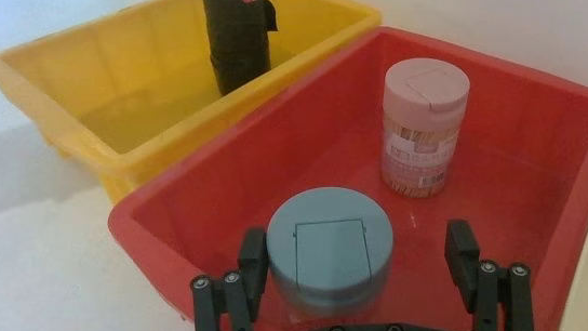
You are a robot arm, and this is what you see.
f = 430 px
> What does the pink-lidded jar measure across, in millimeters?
44
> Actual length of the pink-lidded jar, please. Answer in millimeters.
90
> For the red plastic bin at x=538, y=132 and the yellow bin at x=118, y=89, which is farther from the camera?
yellow bin
